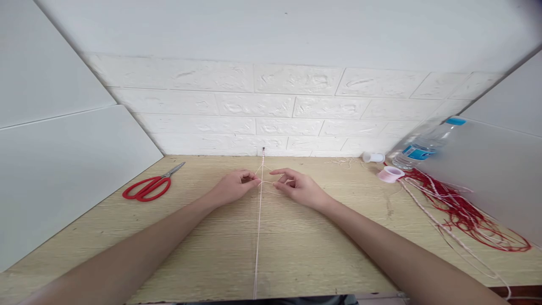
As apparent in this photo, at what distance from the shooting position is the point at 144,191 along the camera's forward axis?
1.111 feet

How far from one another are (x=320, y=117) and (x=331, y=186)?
0.864ft

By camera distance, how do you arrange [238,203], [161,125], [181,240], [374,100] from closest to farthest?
[181,240] < [238,203] < [374,100] < [161,125]

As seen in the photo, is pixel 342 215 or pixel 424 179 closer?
pixel 342 215

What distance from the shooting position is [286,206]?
317 millimetres

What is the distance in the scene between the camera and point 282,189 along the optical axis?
0.309m

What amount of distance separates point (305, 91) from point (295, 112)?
2.65 inches

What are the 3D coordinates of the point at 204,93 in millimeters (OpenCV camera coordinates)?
(-165, -186, 316)

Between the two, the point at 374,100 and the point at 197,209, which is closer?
the point at 197,209

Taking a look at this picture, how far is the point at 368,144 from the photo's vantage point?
475 millimetres

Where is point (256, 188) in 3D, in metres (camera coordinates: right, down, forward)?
(-0.047, 0.129, 0.359)

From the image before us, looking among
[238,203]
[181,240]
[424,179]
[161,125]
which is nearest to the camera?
[181,240]

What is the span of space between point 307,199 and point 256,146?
0.276m

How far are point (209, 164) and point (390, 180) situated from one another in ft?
1.884

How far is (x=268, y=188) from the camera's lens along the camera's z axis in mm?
362

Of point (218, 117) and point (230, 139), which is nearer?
point (218, 117)

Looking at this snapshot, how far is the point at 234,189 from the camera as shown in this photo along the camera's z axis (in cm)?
28.4

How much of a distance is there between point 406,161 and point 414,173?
5.7 centimetres

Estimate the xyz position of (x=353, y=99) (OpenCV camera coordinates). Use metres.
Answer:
(0.205, -0.181, 0.345)

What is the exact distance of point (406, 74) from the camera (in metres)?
0.304

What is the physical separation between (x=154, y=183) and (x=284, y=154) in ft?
1.317

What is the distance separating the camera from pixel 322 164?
46.5 centimetres

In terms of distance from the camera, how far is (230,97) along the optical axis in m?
0.326
